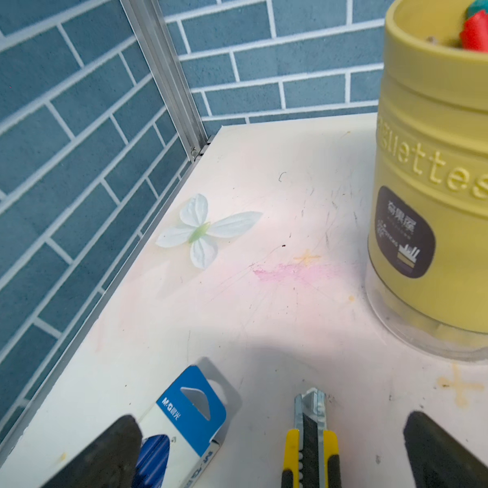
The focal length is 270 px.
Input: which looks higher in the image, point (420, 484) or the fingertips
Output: The fingertips
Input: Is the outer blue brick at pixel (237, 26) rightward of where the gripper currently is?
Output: No
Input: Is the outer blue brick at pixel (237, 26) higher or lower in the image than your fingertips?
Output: Higher
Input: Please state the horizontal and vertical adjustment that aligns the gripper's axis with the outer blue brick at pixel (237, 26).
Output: 43 mm to the left / 182 mm up
